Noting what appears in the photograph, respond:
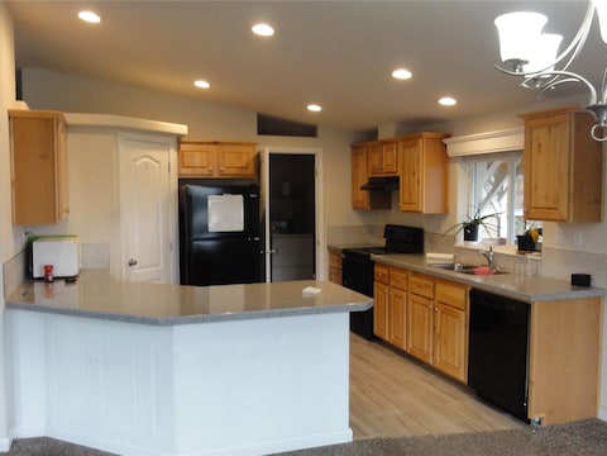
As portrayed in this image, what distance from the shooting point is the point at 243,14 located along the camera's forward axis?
3.03m

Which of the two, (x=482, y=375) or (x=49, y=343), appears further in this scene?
(x=482, y=375)

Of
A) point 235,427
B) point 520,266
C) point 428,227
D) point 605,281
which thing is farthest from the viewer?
point 428,227

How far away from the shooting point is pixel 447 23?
2793 millimetres

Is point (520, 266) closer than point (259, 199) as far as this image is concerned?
Yes

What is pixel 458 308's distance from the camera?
161 inches

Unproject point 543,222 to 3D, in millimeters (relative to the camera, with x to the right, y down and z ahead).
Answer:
(1842, -44, 4059)

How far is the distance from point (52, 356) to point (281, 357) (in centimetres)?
139

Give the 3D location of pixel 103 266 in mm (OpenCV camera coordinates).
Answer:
(-1761, 339, 4629)

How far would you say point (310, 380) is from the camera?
10.1 ft

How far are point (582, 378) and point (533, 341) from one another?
1.71ft

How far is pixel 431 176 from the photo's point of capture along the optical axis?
503 cm

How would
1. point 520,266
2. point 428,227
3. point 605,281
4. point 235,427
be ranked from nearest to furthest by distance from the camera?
point 235,427 → point 605,281 → point 520,266 → point 428,227

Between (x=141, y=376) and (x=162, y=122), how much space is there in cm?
326

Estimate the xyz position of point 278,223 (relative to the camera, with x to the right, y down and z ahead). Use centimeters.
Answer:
(-29, -5, 612)

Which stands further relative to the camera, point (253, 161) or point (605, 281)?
point (253, 161)

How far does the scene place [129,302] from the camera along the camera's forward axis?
3025 millimetres

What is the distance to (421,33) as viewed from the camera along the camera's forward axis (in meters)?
2.97

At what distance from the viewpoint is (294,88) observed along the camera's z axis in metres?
4.65

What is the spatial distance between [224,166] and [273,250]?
3.70 ft

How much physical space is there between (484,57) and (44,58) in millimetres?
3714

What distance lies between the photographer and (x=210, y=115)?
5.89 meters

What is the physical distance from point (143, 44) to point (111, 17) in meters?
0.56
